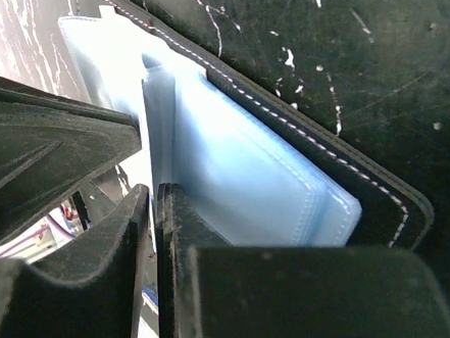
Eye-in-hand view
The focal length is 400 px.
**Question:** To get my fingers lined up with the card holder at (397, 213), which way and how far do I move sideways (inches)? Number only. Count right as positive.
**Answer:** 2.1

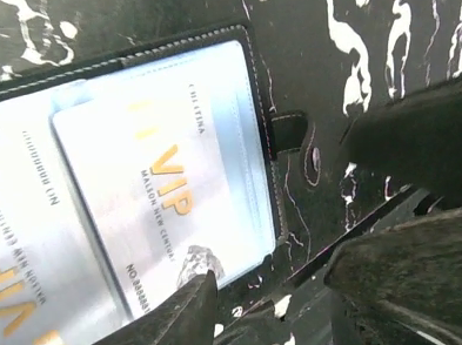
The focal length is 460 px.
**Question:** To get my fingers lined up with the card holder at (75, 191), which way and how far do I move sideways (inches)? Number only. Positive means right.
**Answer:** -2.5

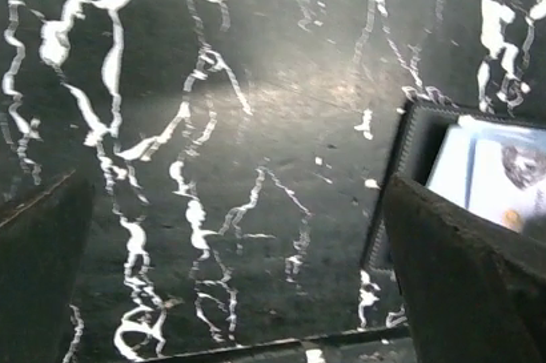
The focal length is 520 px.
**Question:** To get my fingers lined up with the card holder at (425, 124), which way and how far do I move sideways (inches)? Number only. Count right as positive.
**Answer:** 3.9

